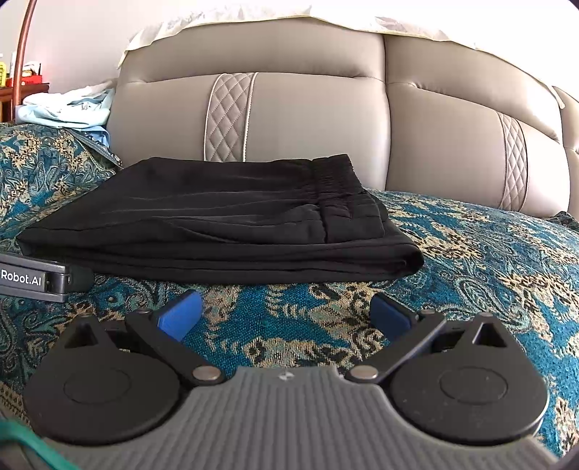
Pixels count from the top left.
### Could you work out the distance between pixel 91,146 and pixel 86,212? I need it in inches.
16.1 inches

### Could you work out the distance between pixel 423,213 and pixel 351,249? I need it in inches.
7.7 inches

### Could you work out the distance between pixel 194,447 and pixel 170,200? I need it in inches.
9.9 inches

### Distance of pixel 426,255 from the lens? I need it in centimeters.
21.5 centimeters

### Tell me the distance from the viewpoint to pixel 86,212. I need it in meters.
0.215 meters

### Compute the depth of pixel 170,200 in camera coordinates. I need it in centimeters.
25.5 centimeters

